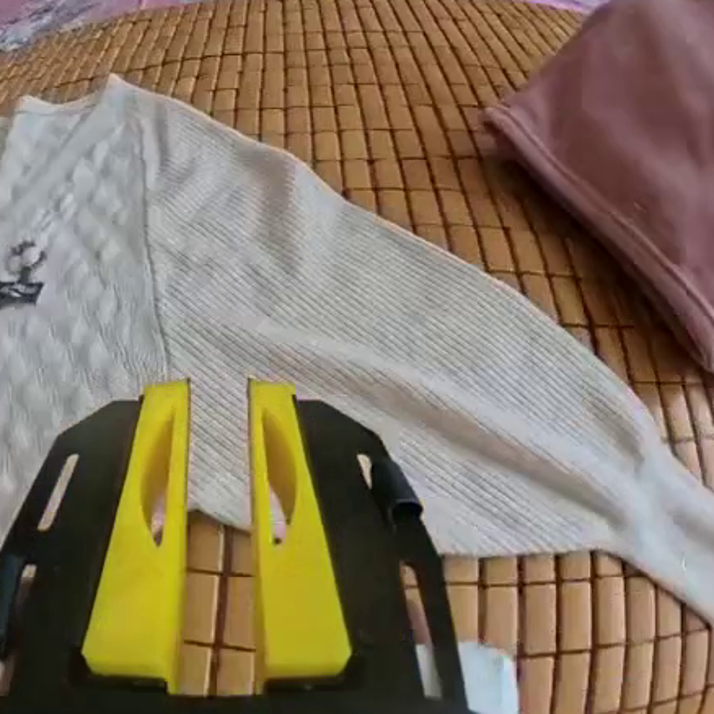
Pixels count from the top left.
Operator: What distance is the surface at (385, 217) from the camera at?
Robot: 32.5 cm
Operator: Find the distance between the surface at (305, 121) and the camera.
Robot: 37.4 cm
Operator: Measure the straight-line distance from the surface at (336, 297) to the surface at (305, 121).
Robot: 19.2 cm
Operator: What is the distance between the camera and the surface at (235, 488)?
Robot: 23.2 cm
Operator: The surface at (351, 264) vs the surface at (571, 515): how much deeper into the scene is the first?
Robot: 5.8 cm
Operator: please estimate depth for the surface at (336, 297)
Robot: 28.7 cm
